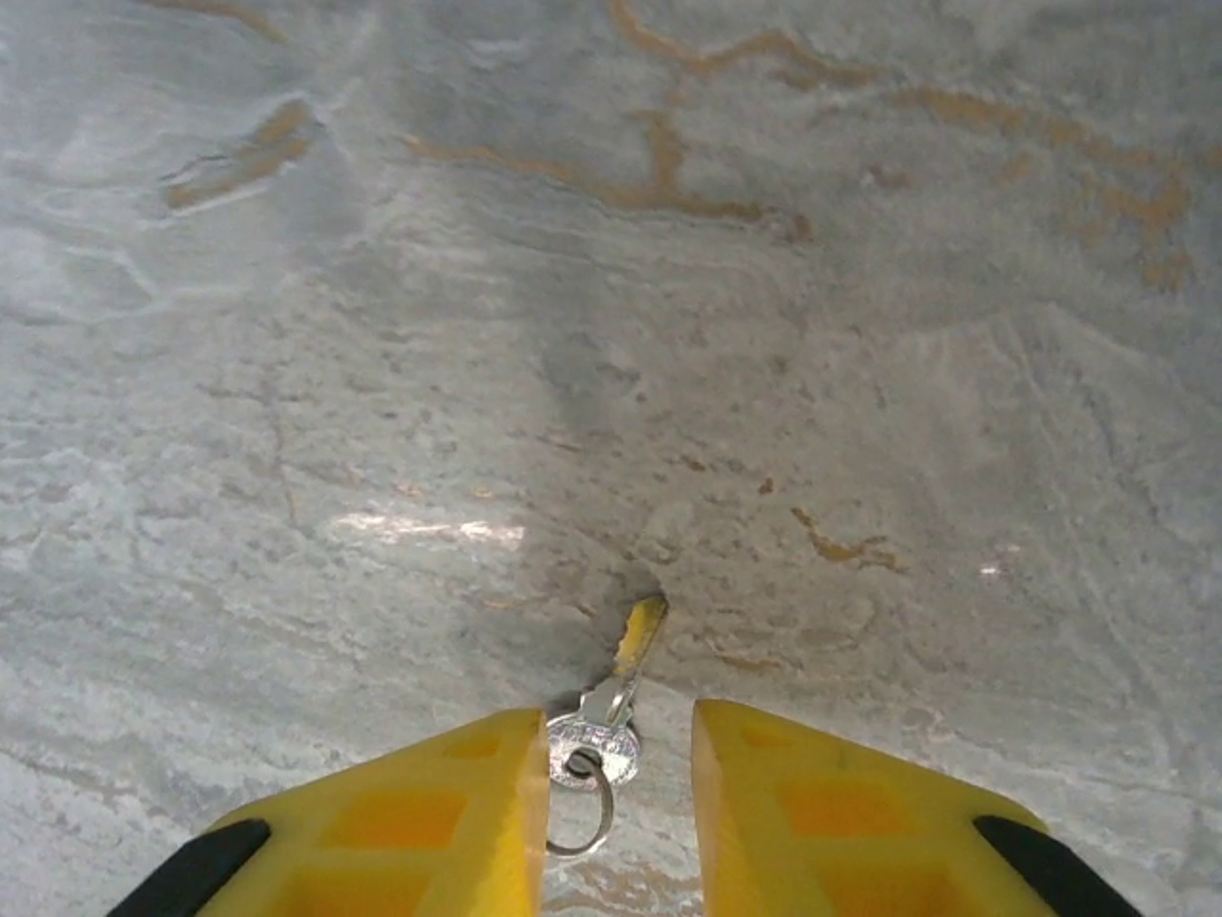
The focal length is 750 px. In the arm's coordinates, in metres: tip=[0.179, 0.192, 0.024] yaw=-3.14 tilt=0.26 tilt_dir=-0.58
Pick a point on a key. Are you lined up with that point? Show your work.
Key: pixel (600, 730)
Going straight down, the gripper lands at: (641, 681)
Gap right in the image ≈ -0.006 m
Gap up in the image ≈ -0.009 m
Image right, in the arm's axes = (cos(yaw), sin(yaw)) = (cos(-3.14), sin(-3.14)) = (-1.000, -0.002)
Image up, in the arm's axes = (-sin(yaw), cos(yaw)) = (0.002, -1.000)
Move = gap right * image right + gap up * image up = -0.006 * (-1.000, -0.002) + (-0.009) * (0.002, -1.000) = (0.006, 0.009) m
Target = tip + move = (0.179, 0.192) + (0.006, 0.009) = (0.185, 0.201) m
Length of the move = sqrt(0.006^2 + 0.009^2) = 0.011 m
Lined up (within 0.02 m)? 0.011 < 0.02, so yes
